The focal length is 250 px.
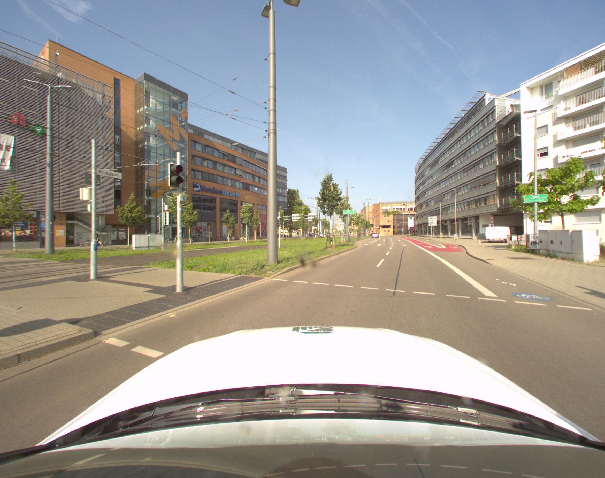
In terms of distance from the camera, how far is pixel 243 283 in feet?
24.0

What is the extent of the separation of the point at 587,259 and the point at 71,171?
2101 inches

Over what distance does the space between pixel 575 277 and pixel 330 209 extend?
1409 centimetres

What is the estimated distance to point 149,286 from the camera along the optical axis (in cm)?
685

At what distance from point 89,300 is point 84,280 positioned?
3031 mm

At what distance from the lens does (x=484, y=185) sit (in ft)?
137

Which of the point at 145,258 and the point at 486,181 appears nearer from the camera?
the point at 145,258

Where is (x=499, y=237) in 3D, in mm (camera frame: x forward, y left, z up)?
(30959, -24970, 234)

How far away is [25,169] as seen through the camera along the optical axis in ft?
101

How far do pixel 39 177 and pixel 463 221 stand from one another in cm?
6975

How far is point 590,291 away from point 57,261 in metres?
22.8

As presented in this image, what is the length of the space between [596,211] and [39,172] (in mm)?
65977

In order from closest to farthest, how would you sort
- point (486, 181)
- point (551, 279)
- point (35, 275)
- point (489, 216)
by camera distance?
point (551, 279), point (35, 275), point (486, 181), point (489, 216)

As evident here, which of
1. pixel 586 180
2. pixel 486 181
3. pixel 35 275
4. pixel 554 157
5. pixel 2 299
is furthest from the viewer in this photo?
pixel 486 181

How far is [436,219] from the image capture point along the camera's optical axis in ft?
193

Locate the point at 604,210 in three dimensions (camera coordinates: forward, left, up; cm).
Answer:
(2660, -3331, 309)

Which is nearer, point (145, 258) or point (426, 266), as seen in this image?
point (426, 266)

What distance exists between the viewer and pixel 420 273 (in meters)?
9.08

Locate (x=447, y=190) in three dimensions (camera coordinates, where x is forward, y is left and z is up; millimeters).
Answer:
(57494, -34160, 11234)

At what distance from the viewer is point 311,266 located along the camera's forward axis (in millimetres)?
10978

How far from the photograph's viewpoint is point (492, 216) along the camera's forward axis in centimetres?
3982

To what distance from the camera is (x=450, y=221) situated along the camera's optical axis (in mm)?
57621

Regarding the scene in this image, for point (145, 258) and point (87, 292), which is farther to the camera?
point (145, 258)
